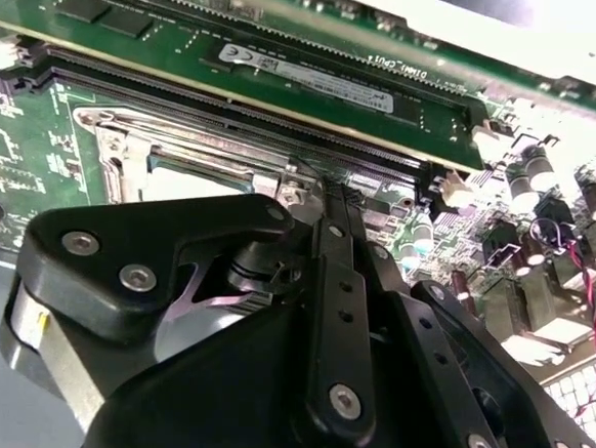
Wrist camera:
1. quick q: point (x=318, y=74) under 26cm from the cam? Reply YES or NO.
YES
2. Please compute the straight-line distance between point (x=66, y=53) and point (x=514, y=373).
16cm
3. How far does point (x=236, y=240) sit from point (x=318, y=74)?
5cm
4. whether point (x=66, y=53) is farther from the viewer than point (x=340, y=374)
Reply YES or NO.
YES
